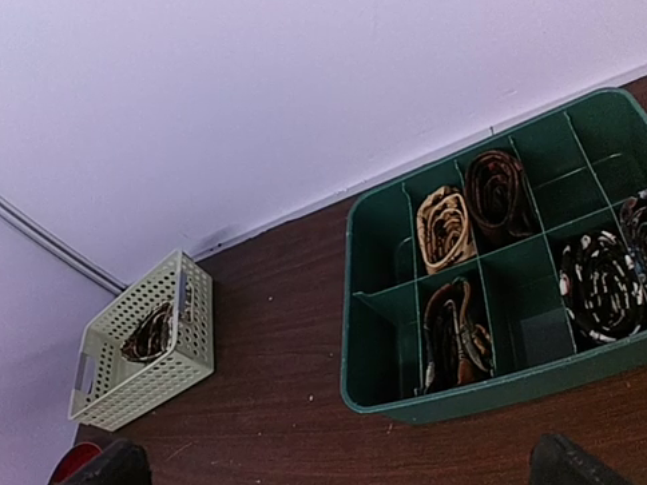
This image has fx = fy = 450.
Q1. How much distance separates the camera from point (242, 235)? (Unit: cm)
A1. I'd say 77.9 centimetres.

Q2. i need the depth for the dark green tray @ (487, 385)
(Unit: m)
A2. About 0.280 metres from the camera.

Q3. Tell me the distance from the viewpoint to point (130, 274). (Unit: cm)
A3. Roughly 95.5 centimetres from the viewpoint.

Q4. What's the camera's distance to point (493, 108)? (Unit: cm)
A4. It's about 53.1 centimetres away.

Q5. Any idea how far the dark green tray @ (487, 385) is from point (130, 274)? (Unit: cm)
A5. approx 86.5 centimetres

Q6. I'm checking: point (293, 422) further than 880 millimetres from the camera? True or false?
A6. false

